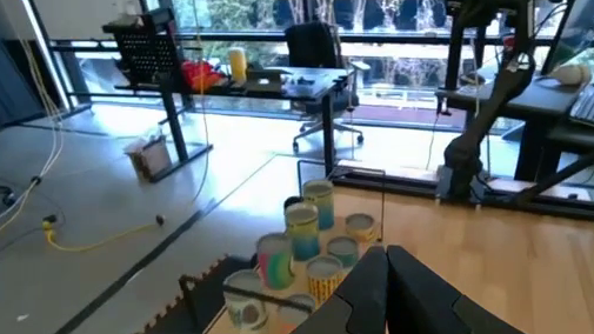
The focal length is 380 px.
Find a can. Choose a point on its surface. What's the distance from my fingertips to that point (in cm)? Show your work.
Where the fingertips would meet: pixel (382, 262), depth ≈ 11.0 cm
Can: pixel (274, 244), depth ≈ 69.7 cm
Ahead = object depth - fingertip depth = 69.7 - 11.0 = 58.7 cm
Right of the fingertips ≈ -14.2 cm
Down from the fingertips ≈ 7.0 cm
Straight-line distance = √(ahead² + right² + down²) = √(58.7² + (-14.2)² + 7.0²) = 60.8 cm
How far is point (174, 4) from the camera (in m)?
3.92
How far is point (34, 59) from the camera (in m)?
4.30
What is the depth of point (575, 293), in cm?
73.9
